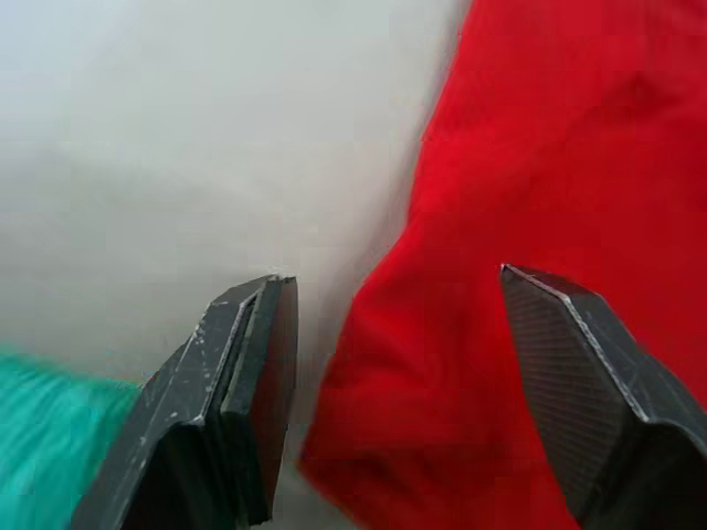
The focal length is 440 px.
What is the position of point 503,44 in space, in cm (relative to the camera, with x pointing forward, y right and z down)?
(13.8, 4.7, -7.0)

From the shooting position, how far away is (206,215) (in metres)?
0.10

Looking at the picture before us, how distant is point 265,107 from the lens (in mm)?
117

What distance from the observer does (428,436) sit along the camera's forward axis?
95mm

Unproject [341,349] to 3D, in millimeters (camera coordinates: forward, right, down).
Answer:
(93, -3, 18)

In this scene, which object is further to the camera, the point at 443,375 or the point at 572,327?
the point at 443,375

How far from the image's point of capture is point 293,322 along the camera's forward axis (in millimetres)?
82

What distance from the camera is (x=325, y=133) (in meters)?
0.12

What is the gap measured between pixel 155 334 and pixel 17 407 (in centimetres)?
2.8

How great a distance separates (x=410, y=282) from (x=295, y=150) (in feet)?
0.15

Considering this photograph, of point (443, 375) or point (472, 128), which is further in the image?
point (472, 128)

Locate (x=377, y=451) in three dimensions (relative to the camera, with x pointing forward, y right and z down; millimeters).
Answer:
(96, 5, 41)

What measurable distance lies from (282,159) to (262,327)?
0.06 meters

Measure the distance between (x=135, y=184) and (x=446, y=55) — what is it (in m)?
0.10

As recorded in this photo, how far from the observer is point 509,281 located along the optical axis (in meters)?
0.09

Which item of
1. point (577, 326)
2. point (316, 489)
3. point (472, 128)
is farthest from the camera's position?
point (472, 128)

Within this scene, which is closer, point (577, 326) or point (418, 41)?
point (577, 326)

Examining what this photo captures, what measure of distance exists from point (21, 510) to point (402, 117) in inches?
4.52

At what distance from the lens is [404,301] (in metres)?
0.10

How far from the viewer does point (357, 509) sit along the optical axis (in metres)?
0.09

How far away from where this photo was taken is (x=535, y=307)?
8.1 cm

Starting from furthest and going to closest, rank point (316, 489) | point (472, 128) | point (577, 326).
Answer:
point (472, 128), point (316, 489), point (577, 326)

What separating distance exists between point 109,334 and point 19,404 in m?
0.02
